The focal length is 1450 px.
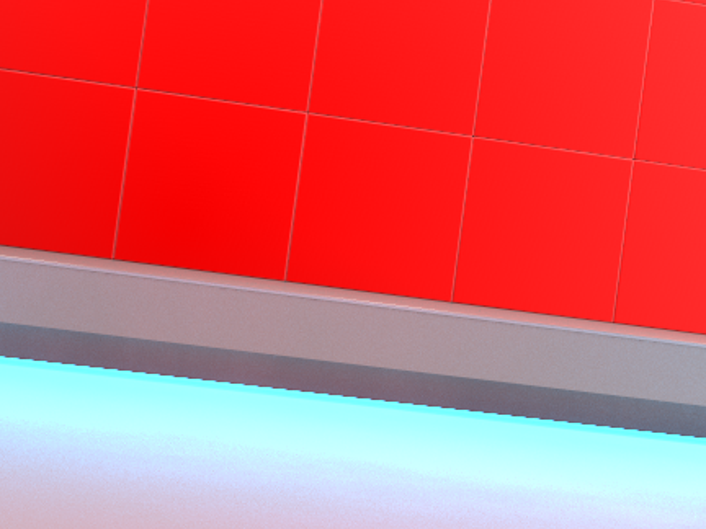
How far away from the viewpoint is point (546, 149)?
170 inches

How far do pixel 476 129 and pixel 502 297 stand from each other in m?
0.51

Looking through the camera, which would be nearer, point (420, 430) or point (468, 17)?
point (420, 430)

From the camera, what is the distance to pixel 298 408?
328cm

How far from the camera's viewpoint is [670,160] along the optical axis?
14.4 ft

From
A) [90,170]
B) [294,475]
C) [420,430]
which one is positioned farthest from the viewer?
[90,170]

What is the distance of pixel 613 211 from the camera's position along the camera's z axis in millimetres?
4360

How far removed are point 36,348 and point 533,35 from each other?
68.9 inches

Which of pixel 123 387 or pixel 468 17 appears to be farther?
pixel 468 17

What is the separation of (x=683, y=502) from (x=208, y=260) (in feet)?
6.42

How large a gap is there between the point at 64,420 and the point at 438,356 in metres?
1.12

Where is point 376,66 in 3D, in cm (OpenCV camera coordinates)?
(7, -59, 426)

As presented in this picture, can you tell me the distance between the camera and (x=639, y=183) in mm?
4365

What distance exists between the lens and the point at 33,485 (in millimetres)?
1997

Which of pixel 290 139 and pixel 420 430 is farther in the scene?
pixel 290 139

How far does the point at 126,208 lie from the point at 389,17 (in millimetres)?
953

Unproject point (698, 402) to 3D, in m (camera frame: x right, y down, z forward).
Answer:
(0.86, 0.34, 3.58)

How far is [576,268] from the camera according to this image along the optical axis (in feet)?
14.3

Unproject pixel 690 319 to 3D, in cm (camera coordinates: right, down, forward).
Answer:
(103, 17, 440)

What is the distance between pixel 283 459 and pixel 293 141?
6.13 feet

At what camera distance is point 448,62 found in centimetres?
429

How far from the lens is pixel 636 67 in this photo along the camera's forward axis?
4.36 m

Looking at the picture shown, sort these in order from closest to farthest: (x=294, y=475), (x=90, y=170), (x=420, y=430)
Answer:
(x=294, y=475) → (x=420, y=430) → (x=90, y=170)
